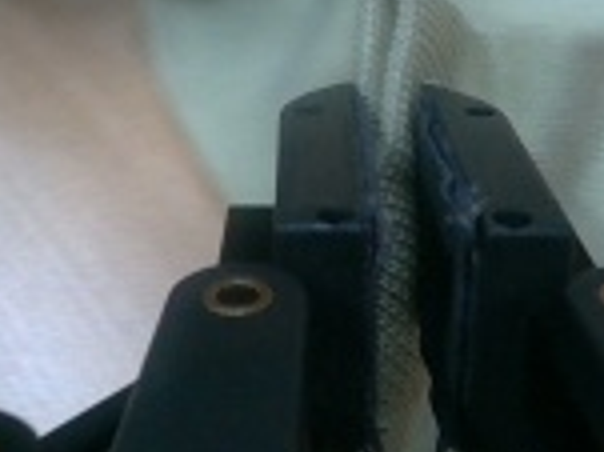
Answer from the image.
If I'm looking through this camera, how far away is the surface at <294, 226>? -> 0.077 m
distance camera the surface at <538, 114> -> 0.138 m
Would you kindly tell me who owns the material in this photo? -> I can't tell from the photo.
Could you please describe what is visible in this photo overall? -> Dark gripper jaws reach up from the bottom of the view, with a fold of pale, textured fabric between them. More pale material lies behind, and a light pinkish-brown surface shows on the left. The picture is rather blurry.
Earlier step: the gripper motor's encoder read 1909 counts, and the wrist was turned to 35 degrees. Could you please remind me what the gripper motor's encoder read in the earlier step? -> 1909 counts.
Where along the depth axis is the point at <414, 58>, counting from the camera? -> 0.101 m
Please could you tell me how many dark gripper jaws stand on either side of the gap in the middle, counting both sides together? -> There are two jaws.
